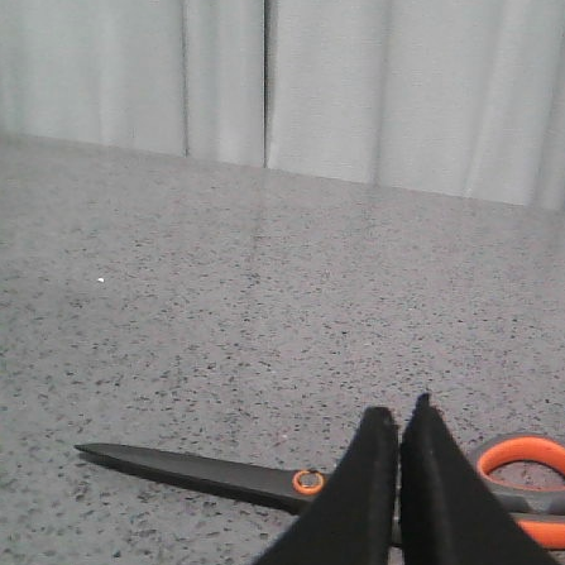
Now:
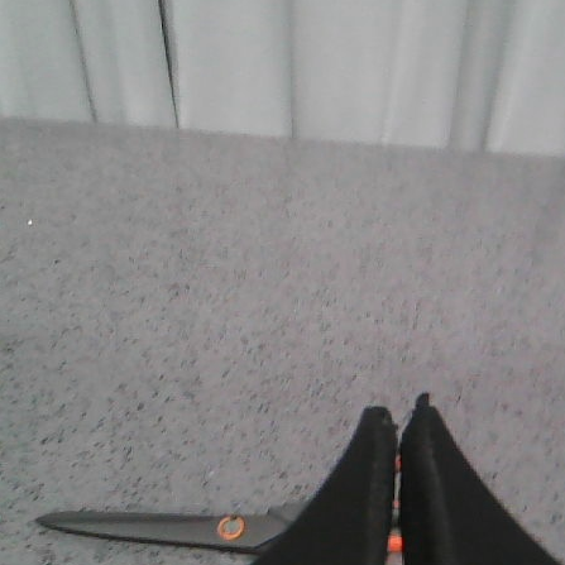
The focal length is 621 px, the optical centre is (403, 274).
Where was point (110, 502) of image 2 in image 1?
[165, 447]
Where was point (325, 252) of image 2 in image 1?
[411, 267]
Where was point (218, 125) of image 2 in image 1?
[304, 168]
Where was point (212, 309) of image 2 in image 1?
[293, 296]
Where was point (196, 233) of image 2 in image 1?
[279, 239]
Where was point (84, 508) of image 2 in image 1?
[135, 449]
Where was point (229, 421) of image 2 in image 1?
[307, 390]
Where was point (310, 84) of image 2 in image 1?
[397, 136]
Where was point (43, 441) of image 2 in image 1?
[99, 382]
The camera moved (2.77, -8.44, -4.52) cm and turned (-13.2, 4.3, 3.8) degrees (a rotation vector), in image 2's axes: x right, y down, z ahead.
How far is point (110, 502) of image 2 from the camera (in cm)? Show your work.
Match in image 1: (165, 447)
Lens distortion: small
Without the rotation = (165, 447) rotated by (13.2, -4.3, -3.8) degrees = (128, 319)
Parallax in y = 319 - 502 = -183 px
Pixels from centre = 319 - 274 = 45 px
Depth = (focal length * move down - pixels from centre * move ahead) / parallax = (621 * (-8.44) - 45 * (-4.52)) / (-183) = (-5241.24 - (-203.4)) / (-183) = -5037.84 / (-183) = 27.5 cm
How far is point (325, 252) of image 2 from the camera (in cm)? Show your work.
Match in image 1: (411, 267)
Lens distortion: small
Without the rotation = (411, 267) rotated by (13.2, -4.3, -3.8) degrees = (358, 122)
Parallax in y = 122 - 252 = -130 px
Pixels from centre = 122 - 274 = -152 px
Depth = (focal length * move down - pixels from centre * move ahead) / parallax = (621 * (-8.44) - (-152) * (-4.52)) / (-130) = (-5241.24 - 687.04) / (-130) = -5928.28 / (-130) = 45.6 cm
